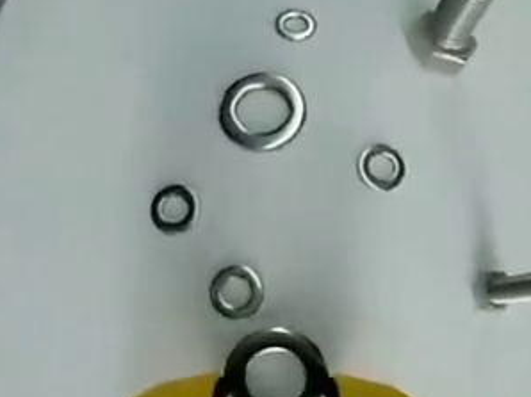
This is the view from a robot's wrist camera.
the small washer at (234, 273) aperture needed	0.8 inches
